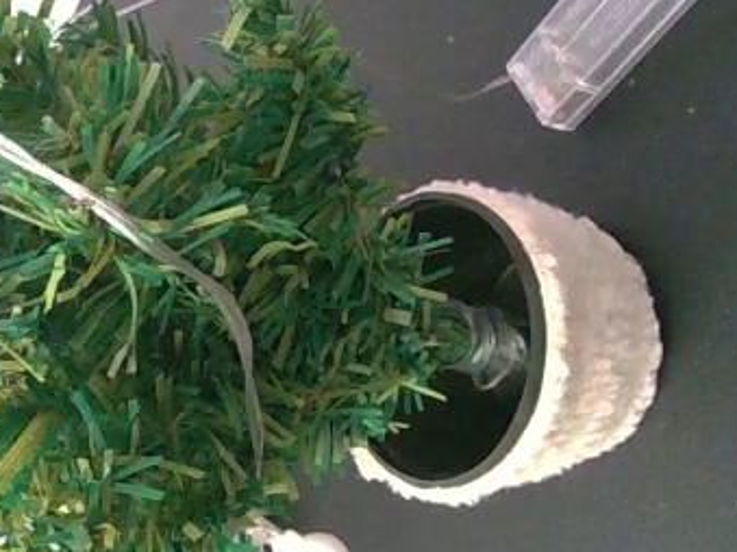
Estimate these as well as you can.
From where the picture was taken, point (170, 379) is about 16.1 centimeters away.
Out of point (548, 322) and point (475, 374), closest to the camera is point (548, 322).
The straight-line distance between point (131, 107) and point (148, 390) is 5.3 centimeters.
